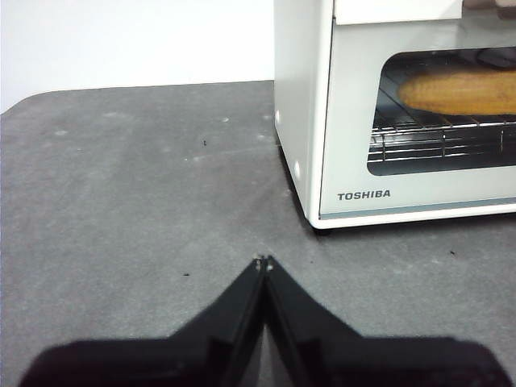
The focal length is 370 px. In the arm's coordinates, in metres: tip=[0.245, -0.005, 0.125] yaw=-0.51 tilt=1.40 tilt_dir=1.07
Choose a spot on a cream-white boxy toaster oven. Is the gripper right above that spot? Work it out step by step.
Cream-white boxy toaster oven: at (351, 98)
Where the gripper would land: below the picture
Offset right in the picture ≈ 0.054 m
Offset up in the picture ≈ 0.140 m
Picture right, in the arm's axes = (cos(yaw), sin(yaw)) = (cos(-0.51), sin(-0.51)) = (0.873, -0.488)
Picture up, in the arm's axes = (-sin(yaw), cos(yaw)) = (0.488, 0.873)
Move = offset right × picture right + offset up × picture up = 0.054 × (0.873, -0.488) + 0.140 × (0.488, 0.873) = (0.115, 0.096) m
Goal = tip + move = (0.245, -0.005) + (0.115, 0.096) = (0.360, 0.091) m
Length of the move = √(0.115² + 0.096²) = 0.150 m
Lined up (within 0.02 m)? 0.150 ≥ 0.02, so no
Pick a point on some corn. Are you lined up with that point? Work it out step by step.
Corn: at (477, 92)
Where the gripper would land: below the picture
Offset right in the picture ≈ 0.138 m
Offset up in the picture ≈ 0.149 m
Picture right, in the arm's axes = (cos(yaw), sin(yaw)) = (cos(-0.51), sin(-0.51)) = (0.873, -0.488)
Picture up, in the arm's axes = (-sin(yaw), cos(yaw)) = (0.488, 0.873)
Move = offset right × picture right + offset up × picture up = 0.138 × (0.873, -0.488) + 0.149 × (0.488, 0.873) = (0.193, 0.063) m
Goal = tip + move = (0.245, -0.005) + (0.193, 0.063) = (0.438, 0.058) m
Length of the move = √(0.193² + 0.063²) = 0.203 m
Lined up (within 0.02 m)? 0.203 ≥ 0.02, so no
